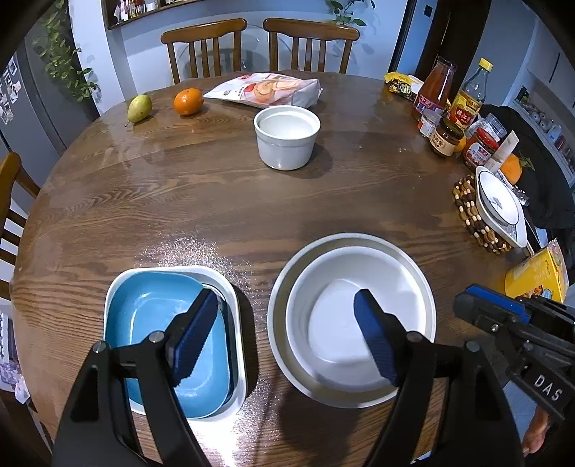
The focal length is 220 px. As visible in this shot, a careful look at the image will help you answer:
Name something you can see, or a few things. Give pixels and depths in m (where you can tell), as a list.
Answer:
- white square dish (234,309): 0.183 m
- larger white bowl (413,266): 0.173 m
- snack bag (266,88): 0.332 m
- pear (139,107): 0.328 m
- yellow box (536,277)
- deep white bowl (286,137)

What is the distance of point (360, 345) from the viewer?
18.3 cm

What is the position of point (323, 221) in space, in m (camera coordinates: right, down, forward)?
(0.042, -0.017, 0.260)

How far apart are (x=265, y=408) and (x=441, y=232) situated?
315mm

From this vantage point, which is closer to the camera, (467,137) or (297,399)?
(297,399)

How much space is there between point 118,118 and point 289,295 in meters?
0.601

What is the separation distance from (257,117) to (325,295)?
23.1cm

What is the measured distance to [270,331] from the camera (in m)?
0.142

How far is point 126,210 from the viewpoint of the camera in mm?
249

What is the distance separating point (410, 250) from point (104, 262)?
0.394 m

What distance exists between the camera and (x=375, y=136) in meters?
0.361

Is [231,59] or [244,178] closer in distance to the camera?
[244,178]

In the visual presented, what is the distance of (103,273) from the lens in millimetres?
203

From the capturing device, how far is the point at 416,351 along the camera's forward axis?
6.4cm

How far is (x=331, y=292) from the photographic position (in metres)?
0.204

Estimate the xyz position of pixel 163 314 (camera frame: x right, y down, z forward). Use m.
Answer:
(-0.124, 0.078, 0.182)

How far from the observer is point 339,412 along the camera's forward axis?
0.157 m

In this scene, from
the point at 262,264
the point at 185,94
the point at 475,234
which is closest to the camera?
the point at 262,264
